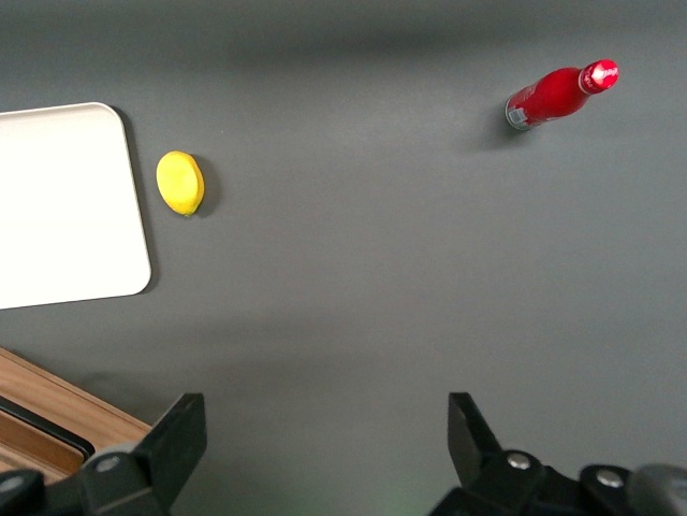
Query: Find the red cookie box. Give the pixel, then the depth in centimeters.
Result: I'd need a view that shows the red cookie box, and this one doesn't.
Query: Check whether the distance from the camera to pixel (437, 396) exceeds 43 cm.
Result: yes
